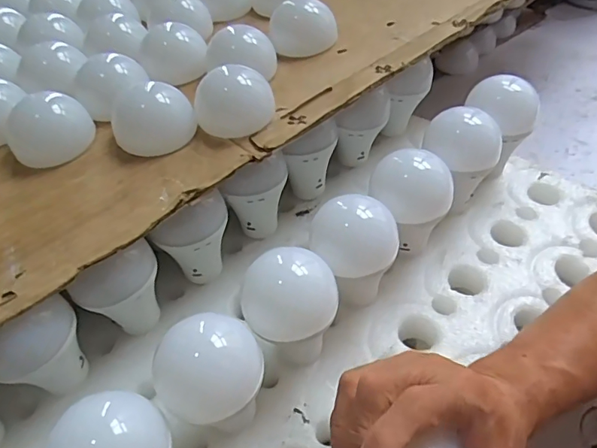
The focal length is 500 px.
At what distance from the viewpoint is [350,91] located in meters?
0.437

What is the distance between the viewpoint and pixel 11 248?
0.340 m

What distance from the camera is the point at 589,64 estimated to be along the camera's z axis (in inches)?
30.98

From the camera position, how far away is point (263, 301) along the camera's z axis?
1.066 ft

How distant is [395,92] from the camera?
1.703 feet

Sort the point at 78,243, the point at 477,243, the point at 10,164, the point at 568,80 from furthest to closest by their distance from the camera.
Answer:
the point at 568,80
the point at 477,243
the point at 10,164
the point at 78,243

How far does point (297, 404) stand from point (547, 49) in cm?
76.5

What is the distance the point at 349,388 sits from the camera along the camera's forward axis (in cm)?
28.2

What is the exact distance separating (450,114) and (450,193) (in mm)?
83

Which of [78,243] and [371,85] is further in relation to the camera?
[371,85]

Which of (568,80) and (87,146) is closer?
(87,146)

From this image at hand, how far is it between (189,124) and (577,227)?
36.2cm

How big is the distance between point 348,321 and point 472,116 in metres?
0.206

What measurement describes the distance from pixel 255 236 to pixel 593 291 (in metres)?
0.286

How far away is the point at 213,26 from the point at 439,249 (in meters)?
0.334

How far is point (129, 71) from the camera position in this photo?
0.433 metres

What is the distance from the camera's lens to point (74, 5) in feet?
1.809

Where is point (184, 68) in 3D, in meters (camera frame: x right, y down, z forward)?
(-0.106, -0.144, 0.461)

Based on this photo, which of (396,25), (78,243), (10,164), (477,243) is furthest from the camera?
(396,25)

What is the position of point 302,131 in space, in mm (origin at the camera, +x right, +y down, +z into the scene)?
(3, -76, 406)

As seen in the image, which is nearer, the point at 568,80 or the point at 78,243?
the point at 78,243

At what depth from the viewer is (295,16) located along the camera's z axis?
19.00 inches

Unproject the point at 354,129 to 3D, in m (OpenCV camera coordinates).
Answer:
(0.055, -0.093, 0.492)
